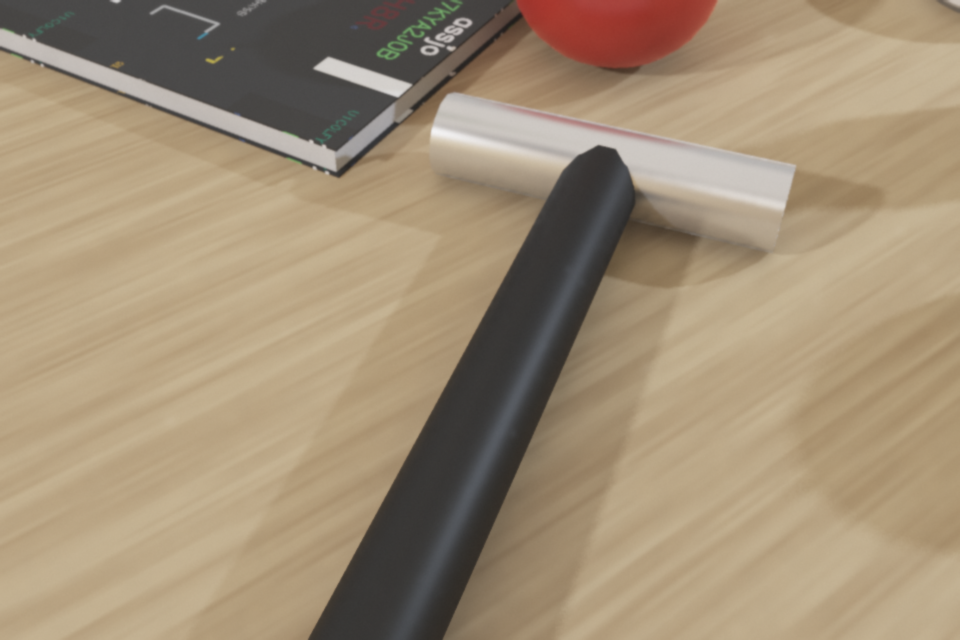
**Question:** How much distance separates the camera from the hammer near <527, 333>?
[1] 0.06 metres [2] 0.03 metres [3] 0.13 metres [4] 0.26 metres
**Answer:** 4

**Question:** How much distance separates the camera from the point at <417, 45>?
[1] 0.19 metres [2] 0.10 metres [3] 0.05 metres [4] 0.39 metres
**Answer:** 4

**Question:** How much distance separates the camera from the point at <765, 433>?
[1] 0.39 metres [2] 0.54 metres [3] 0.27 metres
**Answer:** 3

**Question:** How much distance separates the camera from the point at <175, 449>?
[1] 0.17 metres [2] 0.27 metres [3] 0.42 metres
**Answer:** 2

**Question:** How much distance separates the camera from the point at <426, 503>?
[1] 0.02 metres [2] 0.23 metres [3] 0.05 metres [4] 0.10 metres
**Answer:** 2

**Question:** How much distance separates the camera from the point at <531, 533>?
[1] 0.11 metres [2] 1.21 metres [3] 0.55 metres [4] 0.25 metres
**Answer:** 4

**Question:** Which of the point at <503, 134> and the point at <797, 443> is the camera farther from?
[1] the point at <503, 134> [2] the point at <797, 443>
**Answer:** 1

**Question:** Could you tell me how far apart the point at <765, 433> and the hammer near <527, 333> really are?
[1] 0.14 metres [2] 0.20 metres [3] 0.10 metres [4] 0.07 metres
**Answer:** 4

